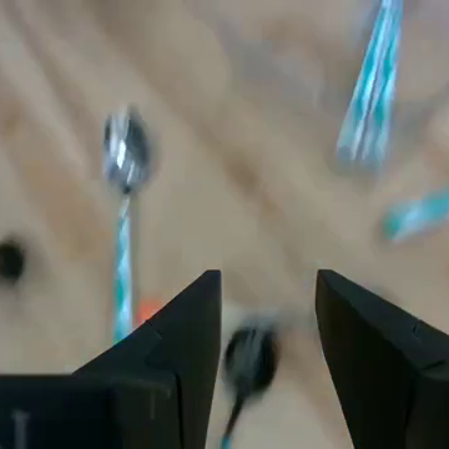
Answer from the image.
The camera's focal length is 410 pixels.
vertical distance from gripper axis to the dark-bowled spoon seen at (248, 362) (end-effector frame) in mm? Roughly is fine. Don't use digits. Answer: down: one hundred eighteen millimetres
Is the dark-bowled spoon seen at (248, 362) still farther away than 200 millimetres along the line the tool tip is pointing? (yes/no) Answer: no
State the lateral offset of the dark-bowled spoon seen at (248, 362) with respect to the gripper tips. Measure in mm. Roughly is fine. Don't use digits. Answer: left: five millimetres
